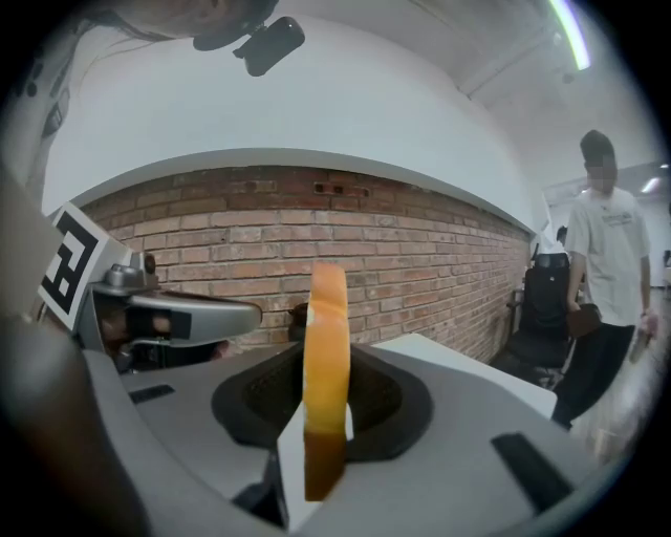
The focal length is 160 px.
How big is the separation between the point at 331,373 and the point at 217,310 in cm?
9.7

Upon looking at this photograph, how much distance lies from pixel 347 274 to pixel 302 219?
24.7cm

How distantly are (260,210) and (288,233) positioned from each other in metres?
0.123

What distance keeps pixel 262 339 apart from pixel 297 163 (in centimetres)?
59.4

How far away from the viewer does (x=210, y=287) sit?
1.436 ft

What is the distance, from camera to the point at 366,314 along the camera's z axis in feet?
1.921

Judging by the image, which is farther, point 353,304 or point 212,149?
point 353,304

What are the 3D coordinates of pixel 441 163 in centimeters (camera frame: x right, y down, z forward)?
(48.5, -46.3, 54.4)

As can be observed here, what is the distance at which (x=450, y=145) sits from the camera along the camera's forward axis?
576mm

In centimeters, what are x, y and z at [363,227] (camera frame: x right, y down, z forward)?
(11.6, -15.3, 58.1)

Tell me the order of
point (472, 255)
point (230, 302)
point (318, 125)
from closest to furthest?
point (230, 302)
point (318, 125)
point (472, 255)

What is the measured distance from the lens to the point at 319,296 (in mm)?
91

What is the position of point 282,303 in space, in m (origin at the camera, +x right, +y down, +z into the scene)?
(-0.165, 0.120, 0.504)

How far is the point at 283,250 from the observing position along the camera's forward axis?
0.504 meters

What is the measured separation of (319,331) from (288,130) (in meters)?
0.538

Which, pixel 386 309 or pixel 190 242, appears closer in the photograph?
pixel 190 242

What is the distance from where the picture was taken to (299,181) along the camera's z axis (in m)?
0.513

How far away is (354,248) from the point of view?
57.2 cm

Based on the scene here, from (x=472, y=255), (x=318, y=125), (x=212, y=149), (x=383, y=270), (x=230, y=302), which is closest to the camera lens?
(x=230, y=302)

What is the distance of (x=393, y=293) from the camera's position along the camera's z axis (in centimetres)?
61.8

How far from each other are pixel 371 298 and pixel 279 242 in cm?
39.1

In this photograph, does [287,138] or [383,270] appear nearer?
[287,138]

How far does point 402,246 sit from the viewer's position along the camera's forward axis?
0.631 meters
